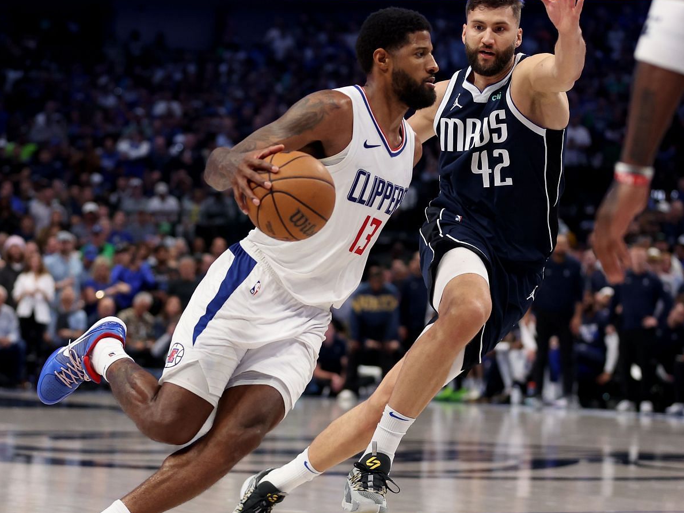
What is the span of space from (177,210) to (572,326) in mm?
8054

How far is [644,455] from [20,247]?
894 cm

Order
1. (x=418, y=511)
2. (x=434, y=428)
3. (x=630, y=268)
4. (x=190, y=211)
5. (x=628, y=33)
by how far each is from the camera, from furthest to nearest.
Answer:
(x=628, y=33)
(x=190, y=211)
(x=630, y=268)
(x=434, y=428)
(x=418, y=511)

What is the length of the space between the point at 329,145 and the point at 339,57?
22800 mm

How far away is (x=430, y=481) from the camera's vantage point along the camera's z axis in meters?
7.30

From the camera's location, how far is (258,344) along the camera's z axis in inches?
182

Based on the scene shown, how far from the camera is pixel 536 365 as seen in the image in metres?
15.2

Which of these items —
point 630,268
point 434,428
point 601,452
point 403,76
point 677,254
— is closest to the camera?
point 403,76

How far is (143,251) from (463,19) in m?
14.3

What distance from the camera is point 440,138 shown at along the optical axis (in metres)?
5.57

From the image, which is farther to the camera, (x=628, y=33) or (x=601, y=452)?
(x=628, y=33)

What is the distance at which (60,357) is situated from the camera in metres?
5.07

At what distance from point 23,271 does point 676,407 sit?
8052 mm

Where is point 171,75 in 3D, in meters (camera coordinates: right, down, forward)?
(-3.70, -3.94, 26.99)

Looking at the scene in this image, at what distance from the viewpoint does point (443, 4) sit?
91.7 feet

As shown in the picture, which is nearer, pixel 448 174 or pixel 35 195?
pixel 448 174

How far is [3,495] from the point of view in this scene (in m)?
5.92

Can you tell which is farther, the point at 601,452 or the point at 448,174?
the point at 601,452

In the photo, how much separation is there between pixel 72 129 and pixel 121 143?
4.94ft

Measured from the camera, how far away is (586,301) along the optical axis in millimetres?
15811

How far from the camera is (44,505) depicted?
5655mm

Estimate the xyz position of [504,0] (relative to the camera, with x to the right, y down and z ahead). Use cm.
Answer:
(69, -109, 534)

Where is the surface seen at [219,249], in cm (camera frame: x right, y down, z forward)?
(-171, -10, 1738)
